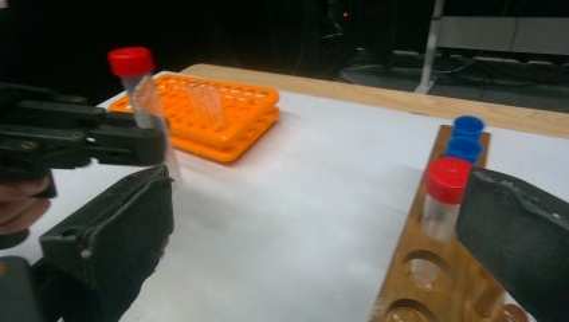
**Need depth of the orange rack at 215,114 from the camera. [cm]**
Approx. 33 centimetres.

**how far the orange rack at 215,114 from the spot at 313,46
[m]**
Approx. 1.41 metres.

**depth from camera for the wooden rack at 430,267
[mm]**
Approx. 140 millimetres.

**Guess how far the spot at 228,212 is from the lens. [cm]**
Approx. 30 centimetres.

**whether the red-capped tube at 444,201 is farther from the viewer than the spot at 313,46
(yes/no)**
No.

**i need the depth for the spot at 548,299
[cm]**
Approx. 6 centimetres.

